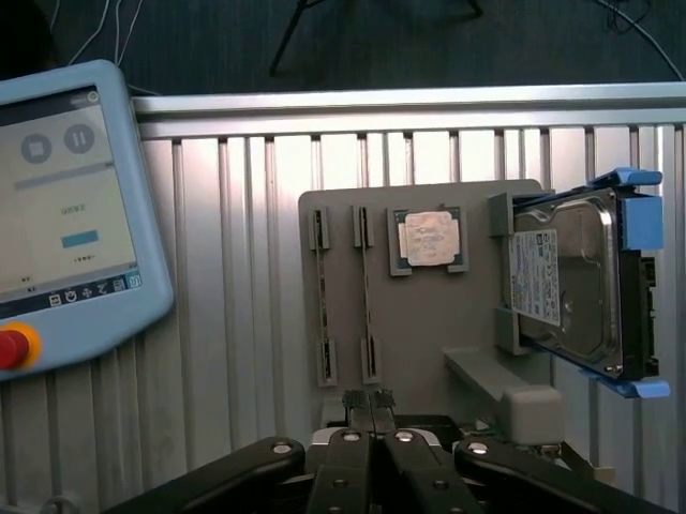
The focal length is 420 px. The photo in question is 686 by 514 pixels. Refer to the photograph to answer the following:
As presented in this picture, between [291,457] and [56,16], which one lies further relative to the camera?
[56,16]

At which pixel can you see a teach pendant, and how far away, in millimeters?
(64, 205), 331 millimeters

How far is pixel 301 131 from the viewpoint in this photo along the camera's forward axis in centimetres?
36.3

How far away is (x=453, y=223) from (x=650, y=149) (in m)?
0.19

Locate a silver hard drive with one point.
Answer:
(568, 278)

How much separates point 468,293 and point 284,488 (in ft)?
0.95

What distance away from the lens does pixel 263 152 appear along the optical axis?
0.36 metres

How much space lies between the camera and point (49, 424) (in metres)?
0.36

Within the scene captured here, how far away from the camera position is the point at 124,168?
0.33 metres

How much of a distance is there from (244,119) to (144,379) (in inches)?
9.52

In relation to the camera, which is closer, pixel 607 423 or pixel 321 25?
pixel 607 423

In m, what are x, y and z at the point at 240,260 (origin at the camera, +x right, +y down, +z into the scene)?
(-0.087, -0.001, 0.364)

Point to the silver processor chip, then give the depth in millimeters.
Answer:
(429,239), 344 millimeters

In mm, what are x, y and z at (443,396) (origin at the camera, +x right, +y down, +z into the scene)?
(87, 115, 360)

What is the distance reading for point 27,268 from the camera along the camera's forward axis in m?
0.33

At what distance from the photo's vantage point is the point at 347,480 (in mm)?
84

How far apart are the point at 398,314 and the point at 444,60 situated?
41.49 inches

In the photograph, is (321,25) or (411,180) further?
(321,25)

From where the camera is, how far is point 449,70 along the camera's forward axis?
1.18m

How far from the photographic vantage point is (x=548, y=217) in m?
0.27
